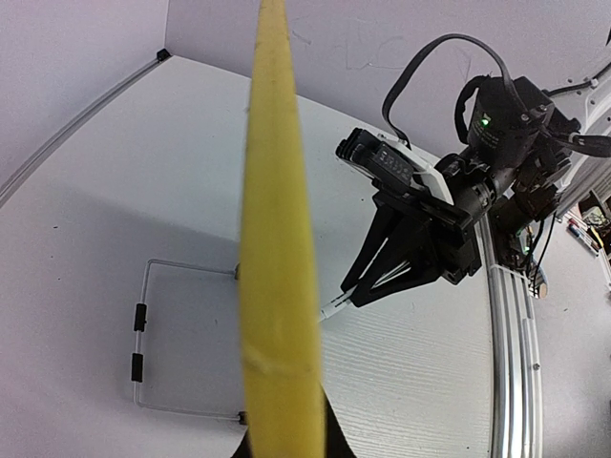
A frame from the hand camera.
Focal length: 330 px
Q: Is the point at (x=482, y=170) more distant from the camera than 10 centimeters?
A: yes
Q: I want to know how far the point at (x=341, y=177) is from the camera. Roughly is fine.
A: The camera is 51 centimeters from the point at (x=341, y=177).
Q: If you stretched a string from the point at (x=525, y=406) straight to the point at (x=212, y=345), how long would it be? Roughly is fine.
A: Looks like 43 centimeters.
